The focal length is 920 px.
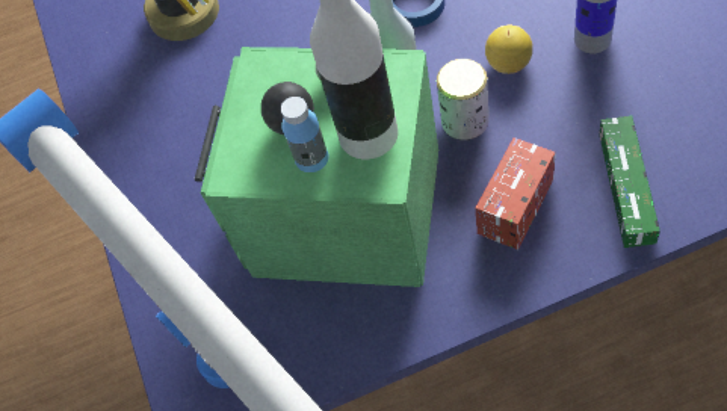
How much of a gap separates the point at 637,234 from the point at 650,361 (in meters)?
0.930

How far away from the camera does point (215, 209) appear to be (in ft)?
3.873

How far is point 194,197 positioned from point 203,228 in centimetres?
6.1

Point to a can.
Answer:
(463, 98)

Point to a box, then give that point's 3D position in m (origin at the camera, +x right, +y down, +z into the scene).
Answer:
(516, 192), at (0.212, -0.018, 1.271)

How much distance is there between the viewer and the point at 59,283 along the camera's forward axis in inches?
95.48

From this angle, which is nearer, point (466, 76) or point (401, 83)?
point (401, 83)

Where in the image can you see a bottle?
(303, 135)

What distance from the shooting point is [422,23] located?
1541 millimetres

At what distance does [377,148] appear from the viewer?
1130mm

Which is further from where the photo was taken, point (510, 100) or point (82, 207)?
point (510, 100)

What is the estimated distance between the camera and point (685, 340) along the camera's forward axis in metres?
2.094

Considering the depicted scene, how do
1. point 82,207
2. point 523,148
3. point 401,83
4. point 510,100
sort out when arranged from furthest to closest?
1. point 510,100
2. point 523,148
3. point 401,83
4. point 82,207

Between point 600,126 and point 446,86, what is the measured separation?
24.0 cm

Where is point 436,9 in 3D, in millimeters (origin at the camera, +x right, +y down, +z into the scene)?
(121, -323, 1532)

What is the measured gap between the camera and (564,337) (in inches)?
84.30

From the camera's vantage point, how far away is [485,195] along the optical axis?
1276 millimetres

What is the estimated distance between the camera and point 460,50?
150.8 centimetres

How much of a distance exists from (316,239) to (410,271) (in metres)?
0.142

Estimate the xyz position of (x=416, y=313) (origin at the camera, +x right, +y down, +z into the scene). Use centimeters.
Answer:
(7.5, 15.2, 128.3)
